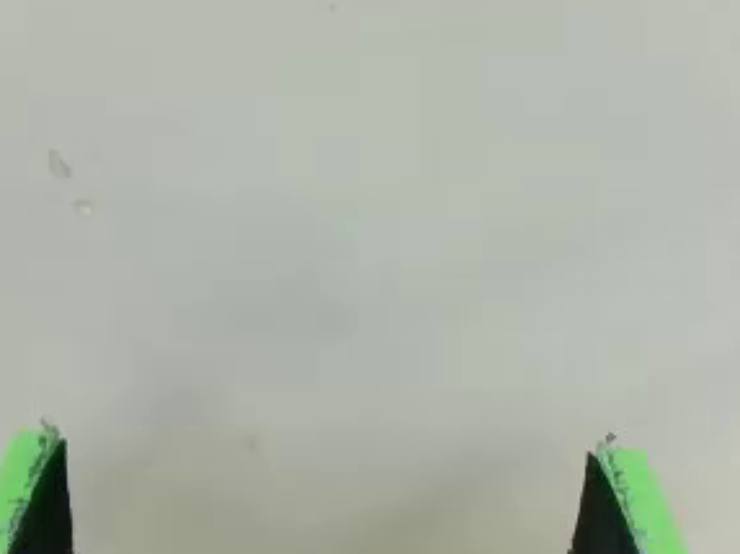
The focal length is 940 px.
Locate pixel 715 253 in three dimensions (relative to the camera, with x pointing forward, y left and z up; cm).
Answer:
(23.9, -9.2, 0.5)

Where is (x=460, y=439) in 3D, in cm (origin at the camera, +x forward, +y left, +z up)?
(23.9, -2.4, -4.2)

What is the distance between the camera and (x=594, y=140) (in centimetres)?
24.2

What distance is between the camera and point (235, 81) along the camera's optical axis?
0.810 ft

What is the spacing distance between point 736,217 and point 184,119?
15.2cm

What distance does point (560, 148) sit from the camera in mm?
242

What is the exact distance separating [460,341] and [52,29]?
0.14 meters

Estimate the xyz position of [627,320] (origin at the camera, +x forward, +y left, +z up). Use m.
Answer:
(0.239, -0.068, -0.012)

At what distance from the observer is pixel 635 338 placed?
239mm

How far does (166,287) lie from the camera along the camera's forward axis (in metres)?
0.24

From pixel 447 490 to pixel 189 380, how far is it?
7.4cm

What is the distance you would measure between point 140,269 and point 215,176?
32mm

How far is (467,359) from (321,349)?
3.8 cm

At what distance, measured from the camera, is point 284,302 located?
0.24 metres

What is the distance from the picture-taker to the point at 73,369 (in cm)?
24.5

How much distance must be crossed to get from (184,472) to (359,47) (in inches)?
4.85

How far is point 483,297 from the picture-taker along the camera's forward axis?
241mm

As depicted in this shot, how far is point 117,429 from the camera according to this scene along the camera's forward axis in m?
0.24
